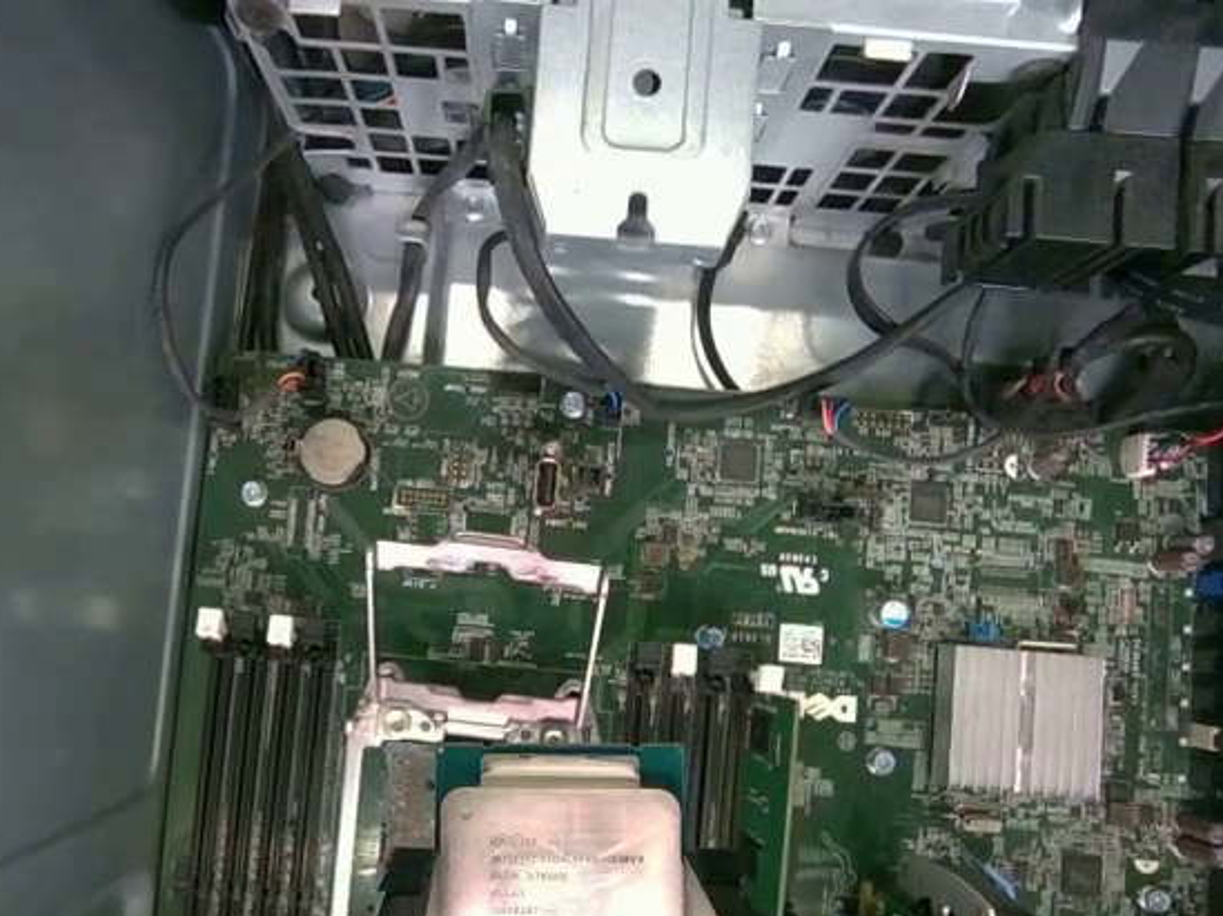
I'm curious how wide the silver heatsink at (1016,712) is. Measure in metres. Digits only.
0.046
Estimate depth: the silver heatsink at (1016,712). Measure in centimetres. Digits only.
25.1
